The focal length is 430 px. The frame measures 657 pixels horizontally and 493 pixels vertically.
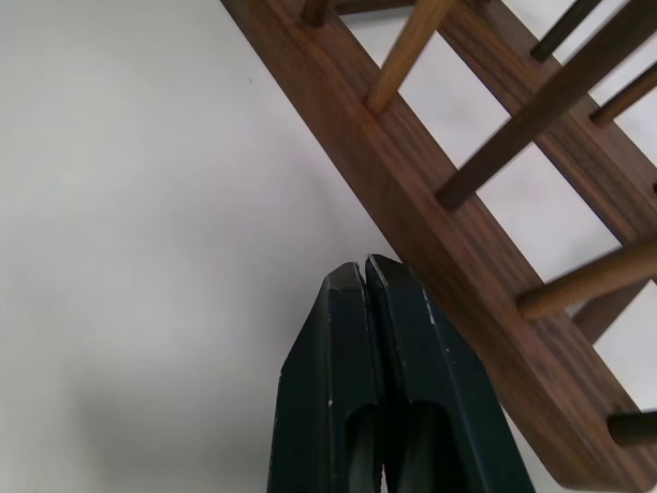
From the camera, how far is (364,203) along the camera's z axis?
13.1 cm

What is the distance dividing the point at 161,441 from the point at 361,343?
0.056m

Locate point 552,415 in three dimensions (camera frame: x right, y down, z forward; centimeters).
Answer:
(5.2, 3.9, 9.8)

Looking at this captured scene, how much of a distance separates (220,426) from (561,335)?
0.083 metres

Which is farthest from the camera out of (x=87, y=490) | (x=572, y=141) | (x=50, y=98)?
(x=572, y=141)

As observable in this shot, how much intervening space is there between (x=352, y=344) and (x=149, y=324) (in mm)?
59

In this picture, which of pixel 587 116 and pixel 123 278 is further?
pixel 587 116

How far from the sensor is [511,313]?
0.326 ft

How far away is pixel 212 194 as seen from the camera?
119 millimetres

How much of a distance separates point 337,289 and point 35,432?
6.9 cm

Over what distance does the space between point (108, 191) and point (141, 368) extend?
4.7cm

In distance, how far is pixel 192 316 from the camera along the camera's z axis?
10.5cm

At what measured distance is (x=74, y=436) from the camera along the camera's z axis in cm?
8.7

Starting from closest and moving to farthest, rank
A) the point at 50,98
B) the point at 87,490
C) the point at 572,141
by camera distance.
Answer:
the point at 87,490 < the point at 50,98 < the point at 572,141

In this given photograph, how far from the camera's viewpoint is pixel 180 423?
0.094 metres

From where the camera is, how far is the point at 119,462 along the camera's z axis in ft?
0.287

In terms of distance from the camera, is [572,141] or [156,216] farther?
[572,141]

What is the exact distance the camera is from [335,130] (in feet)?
0.418

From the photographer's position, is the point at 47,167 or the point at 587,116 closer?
the point at 47,167

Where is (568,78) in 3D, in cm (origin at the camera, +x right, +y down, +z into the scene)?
(4.4, -3.1, 7.8)

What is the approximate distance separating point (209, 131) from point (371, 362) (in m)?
0.093

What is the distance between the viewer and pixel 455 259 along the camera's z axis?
10.4 cm

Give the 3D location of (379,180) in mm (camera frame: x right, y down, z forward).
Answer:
(14, -18, 119)
